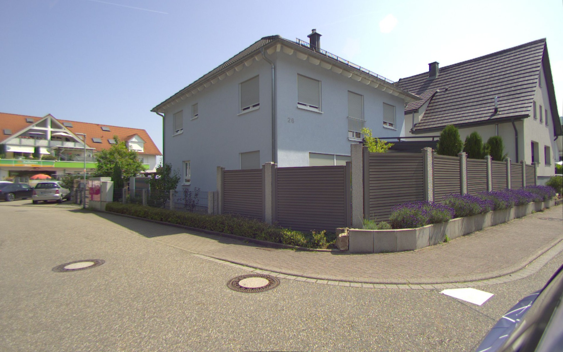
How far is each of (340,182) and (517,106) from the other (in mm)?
15080

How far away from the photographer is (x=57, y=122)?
146 feet

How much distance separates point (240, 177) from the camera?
28.1 ft

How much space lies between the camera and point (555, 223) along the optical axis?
873cm

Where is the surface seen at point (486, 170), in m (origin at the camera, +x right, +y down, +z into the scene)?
(7.19, -0.06, 10.04)

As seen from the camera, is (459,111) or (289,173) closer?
(289,173)

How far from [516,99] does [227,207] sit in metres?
17.3

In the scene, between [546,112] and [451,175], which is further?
[546,112]

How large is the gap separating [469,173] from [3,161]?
44824 millimetres

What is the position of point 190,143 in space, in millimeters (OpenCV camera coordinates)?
(-4718, -1530, 15790)

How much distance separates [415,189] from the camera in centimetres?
727

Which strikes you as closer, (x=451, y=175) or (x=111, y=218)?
(x=451, y=175)

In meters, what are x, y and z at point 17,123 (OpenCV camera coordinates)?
(-40.19, -7.26, 44.93)

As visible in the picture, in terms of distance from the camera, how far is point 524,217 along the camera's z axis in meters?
9.77

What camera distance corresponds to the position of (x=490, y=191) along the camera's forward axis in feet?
30.4

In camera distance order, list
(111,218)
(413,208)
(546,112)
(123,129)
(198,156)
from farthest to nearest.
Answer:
(123,129)
(546,112)
(198,156)
(111,218)
(413,208)

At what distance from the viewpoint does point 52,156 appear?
37.9 m

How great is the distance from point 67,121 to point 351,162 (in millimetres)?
60011

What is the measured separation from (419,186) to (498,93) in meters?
15.0

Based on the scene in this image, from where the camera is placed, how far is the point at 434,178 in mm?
7594

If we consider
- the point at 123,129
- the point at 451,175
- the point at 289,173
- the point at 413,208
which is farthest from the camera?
the point at 123,129

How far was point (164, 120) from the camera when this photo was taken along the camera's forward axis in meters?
18.7

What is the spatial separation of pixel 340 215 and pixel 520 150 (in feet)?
48.6
